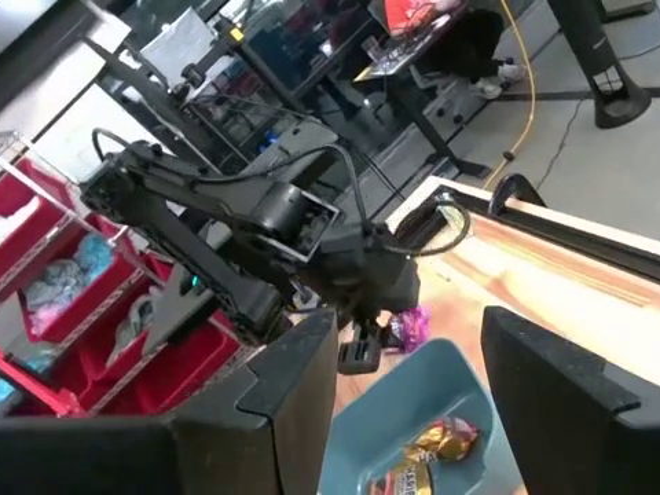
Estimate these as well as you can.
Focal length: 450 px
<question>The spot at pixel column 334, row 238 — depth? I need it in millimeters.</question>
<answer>462 mm</answer>
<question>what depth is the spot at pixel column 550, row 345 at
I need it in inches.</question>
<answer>3.0 in</answer>
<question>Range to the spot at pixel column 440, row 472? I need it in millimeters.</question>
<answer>423 mm</answer>
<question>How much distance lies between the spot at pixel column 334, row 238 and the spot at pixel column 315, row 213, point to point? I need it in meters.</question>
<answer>0.041 m</answer>
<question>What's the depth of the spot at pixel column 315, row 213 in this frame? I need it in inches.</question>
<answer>19.1 in</answer>
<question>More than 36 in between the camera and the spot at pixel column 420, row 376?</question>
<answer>nope</answer>
